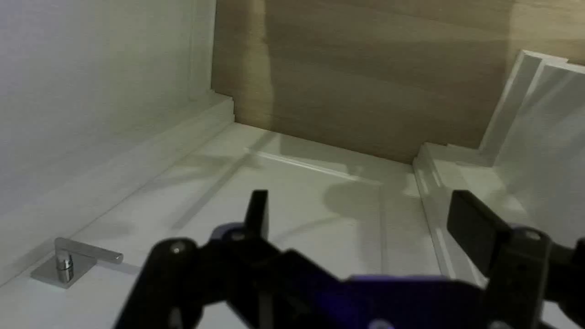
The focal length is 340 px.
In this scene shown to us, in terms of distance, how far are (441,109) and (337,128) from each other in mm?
329

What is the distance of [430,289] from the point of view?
0.092 m

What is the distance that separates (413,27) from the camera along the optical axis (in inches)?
38.62

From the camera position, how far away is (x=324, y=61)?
1.068 metres

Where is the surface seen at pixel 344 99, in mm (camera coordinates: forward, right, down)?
(1100, 165, -219)

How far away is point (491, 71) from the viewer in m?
0.987

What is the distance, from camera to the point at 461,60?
989mm

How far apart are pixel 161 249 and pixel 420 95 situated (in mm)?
1068

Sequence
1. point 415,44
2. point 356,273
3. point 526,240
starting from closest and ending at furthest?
1. point 526,240
2. point 356,273
3. point 415,44

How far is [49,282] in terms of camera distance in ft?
1.668

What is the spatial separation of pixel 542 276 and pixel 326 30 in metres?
1.048

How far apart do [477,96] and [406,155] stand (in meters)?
0.273

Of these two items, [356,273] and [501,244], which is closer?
[501,244]

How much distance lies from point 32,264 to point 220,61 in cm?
81.2

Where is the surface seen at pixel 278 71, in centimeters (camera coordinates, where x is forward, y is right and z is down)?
(111.1, -5.4, -31.5)

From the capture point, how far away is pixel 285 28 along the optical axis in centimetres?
105.9

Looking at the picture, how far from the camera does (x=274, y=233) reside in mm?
714

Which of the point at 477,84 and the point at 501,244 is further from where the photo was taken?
the point at 477,84

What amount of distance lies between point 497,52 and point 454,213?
3.342ft

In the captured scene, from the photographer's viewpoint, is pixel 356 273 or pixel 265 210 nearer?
pixel 265 210

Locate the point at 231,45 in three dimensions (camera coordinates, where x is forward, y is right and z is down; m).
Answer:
(1.116, -0.211, -0.400)

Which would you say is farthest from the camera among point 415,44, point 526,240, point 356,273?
point 415,44

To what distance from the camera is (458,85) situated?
3.337ft
